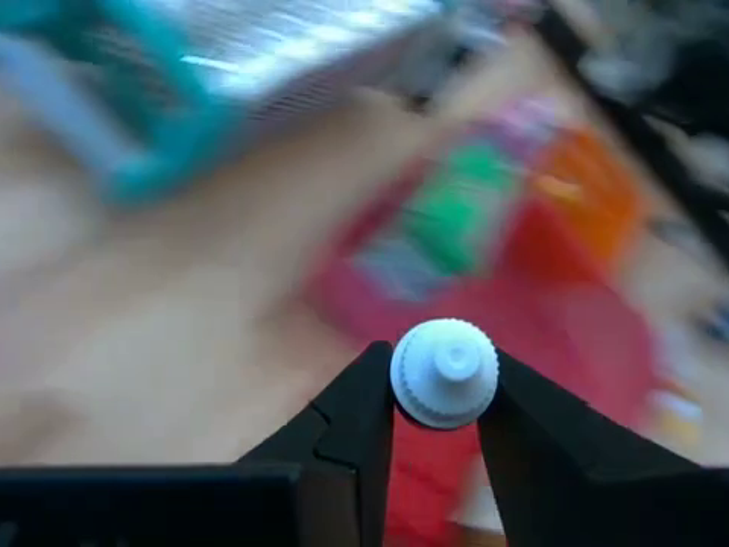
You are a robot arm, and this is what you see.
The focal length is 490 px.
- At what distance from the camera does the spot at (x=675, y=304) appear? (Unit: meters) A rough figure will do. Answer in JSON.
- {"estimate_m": 0.54}
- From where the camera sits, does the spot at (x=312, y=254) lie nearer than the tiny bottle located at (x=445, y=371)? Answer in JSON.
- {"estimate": false}
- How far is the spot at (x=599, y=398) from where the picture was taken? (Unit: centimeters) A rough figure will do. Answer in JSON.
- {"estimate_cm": 40}
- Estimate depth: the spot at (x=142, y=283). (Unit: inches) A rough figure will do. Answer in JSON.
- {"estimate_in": 11}
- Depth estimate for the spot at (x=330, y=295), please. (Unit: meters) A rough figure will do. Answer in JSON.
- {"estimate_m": 0.32}
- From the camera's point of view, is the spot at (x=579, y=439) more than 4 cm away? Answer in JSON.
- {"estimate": true}
